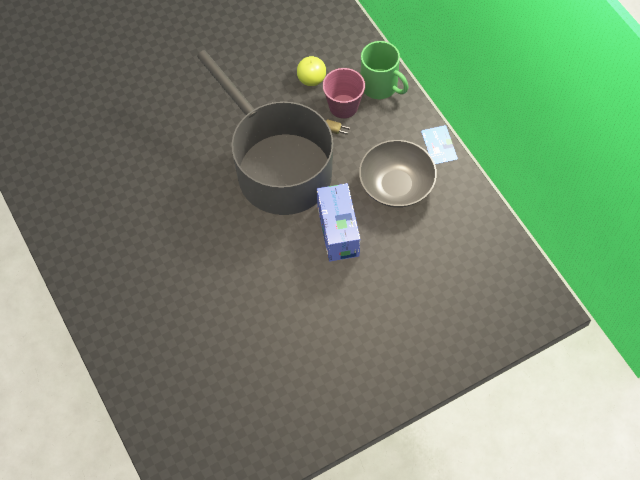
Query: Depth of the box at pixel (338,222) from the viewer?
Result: 2.07 m
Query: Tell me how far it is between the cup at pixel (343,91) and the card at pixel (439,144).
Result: 0.24 m
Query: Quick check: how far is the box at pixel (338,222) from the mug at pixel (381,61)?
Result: 0.43 m
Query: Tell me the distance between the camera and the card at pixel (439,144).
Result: 2.24 m
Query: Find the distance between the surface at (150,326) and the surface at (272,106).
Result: 0.50 m
